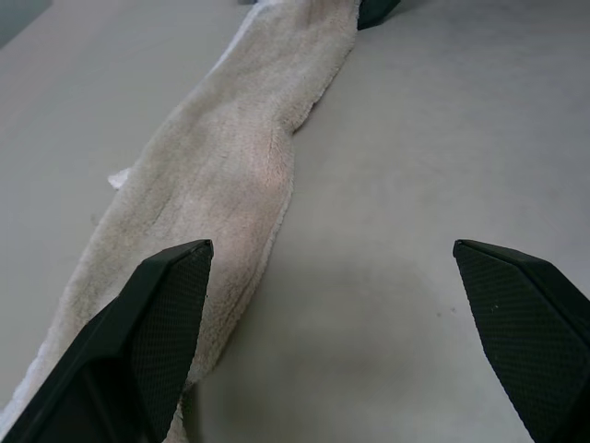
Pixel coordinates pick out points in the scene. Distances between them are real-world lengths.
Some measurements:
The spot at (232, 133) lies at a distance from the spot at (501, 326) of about 7 in.
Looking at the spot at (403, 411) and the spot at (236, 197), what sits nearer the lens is the spot at (403, 411).
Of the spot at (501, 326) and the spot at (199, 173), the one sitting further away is the spot at (199, 173).
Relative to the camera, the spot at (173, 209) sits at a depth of 7 in.
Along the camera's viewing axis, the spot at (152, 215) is 7 in out.
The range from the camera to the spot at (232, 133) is 8 in.
